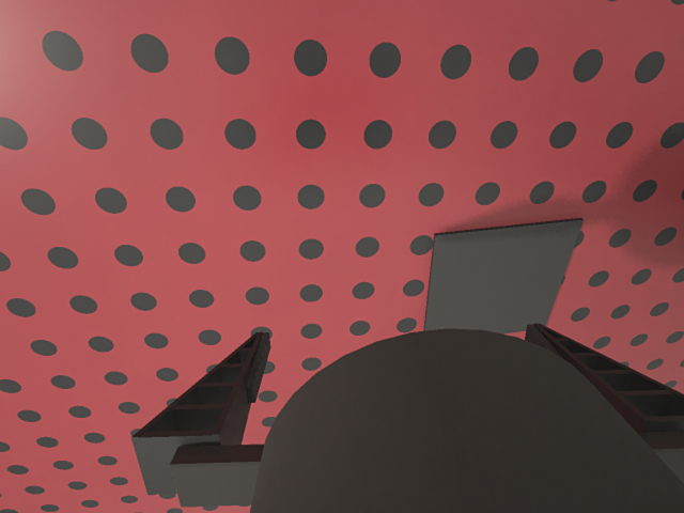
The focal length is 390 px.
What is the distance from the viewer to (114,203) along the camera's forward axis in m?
0.194

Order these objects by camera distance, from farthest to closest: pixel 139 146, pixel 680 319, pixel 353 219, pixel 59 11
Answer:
pixel 680 319 → pixel 353 219 → pixel 139 146 → pixel 59 11

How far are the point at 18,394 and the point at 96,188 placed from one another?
174 mm

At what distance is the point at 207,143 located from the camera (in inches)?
7.23

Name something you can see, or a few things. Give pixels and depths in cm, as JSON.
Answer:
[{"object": "tile", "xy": [498, 276], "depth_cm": 25.2}]

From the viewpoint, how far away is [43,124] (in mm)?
170

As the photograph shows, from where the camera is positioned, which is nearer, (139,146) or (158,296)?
(139,146)

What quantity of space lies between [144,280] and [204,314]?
40 mm

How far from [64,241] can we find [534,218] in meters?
0.261

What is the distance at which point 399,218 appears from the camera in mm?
221

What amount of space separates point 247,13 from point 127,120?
70mm

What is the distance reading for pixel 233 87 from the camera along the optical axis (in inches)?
6.74

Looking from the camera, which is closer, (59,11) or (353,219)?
(59,11)

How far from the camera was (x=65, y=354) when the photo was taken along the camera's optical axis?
246mm

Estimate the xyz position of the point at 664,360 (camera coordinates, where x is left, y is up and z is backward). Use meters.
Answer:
(-0.278, -0.090, -0.336)

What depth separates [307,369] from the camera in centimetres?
28.3

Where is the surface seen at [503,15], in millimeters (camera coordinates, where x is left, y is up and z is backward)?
(-70, 105, -169)

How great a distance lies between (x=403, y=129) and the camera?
0.192 meters
